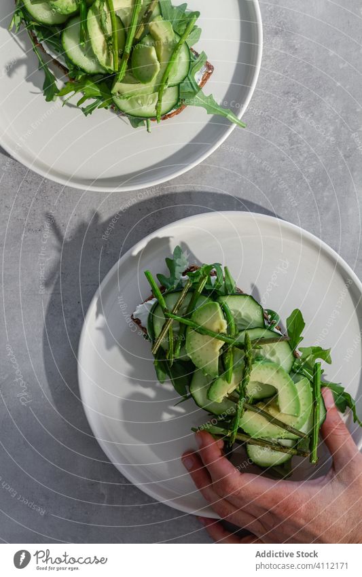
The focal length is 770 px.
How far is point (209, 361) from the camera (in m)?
0.517
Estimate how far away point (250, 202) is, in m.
0.616
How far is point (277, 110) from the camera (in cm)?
61.4
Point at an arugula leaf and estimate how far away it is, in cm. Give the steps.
Location: (199, 96)
Endpoints: (187, 75), (242, 128)
Apparent size = √((242 - 187)² + (128 - 75)²) = 76 px
Physical size ≈ 5.4 cm
Depth = focal length · physical size / apparent size = 770 · 5.4 / 76 = 54.7 cm
